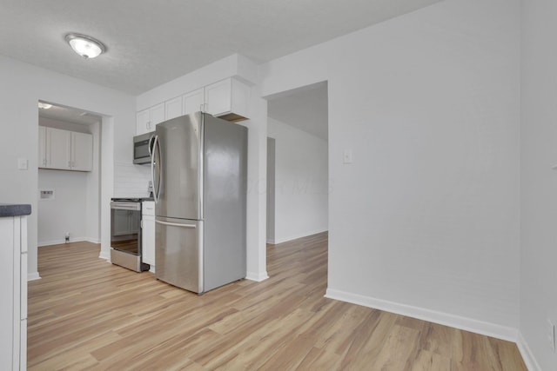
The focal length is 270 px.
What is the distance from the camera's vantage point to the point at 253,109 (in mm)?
3039

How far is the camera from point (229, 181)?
2814 mm

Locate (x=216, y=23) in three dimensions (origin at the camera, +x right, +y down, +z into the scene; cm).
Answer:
(-53, -138, 230)

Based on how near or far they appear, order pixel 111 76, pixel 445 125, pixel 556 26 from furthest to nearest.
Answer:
pixel 111 76
pixel 445 125
pixel 556 26

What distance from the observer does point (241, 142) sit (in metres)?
2.97

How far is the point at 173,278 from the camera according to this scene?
8.95ft

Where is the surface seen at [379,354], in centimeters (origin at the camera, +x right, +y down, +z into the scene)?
(60, 101, 162)

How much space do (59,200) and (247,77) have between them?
4571 millimetres

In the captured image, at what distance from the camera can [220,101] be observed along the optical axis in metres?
2.90

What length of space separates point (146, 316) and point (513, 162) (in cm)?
281

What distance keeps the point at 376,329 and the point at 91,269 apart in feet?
10.8

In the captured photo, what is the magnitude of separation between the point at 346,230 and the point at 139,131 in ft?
10.7

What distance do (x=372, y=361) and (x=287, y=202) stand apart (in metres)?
4.01

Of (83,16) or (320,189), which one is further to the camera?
(320,189)

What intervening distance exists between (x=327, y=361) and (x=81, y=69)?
3.85 metres

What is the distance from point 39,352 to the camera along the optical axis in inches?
63.5

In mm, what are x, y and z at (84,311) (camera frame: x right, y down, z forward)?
(-1544, 1007, 2164)

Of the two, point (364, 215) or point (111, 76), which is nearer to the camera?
point (364, 215)

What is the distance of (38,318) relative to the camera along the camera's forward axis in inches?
80.2

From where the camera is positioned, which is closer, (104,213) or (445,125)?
(445,125)

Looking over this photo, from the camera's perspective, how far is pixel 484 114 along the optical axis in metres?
1.85

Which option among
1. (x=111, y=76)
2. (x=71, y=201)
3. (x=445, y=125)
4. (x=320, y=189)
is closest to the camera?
(x=445, y=125)

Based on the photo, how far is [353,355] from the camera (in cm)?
160
